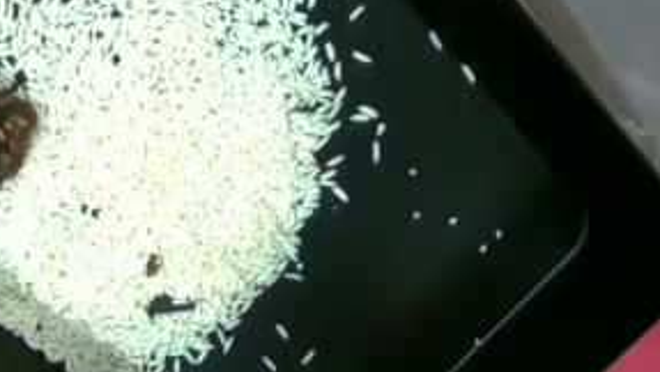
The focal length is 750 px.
How far is the surface at (435, 134) from where the picture was taken? Tell me briefly.
From where the picture was taken, the surface at (435, 134) is about 25.9 centimetres away.
distance from camera to the surface at (493, 88)? Tell me briefly.
The surface at (493, 88) appears at a camera distance of 25.9 centimetres.
Can you tell how far the surface at (405, 276) is from the camera? Tell me briefly.
The depth of the surface at (405, 276) is 26.8 centimetres.
Where along the depth axis is the surface at (479, 60), counting from the camera? Tell me briefly.
From the viewpoint of this photo, the surface at (479, 60) is 25.3 centimetres away.
Report the depth value at the surface at (530, 334). Tell me briefly.
Looking through the camera, the surface at (530, 334) is about 27.7 centimetres away.
how far away is the surface at (274, 189) from the camera in this shot
Tell me briefly.
In camera coordinates, the surface at (274, 189) has a depth of 24.7 centimetres.
The surface at (316, 210) is how far from the camera? Tell me briefly.
The range from the camera to the surface at (316, 210) is 25.2 centimetres.
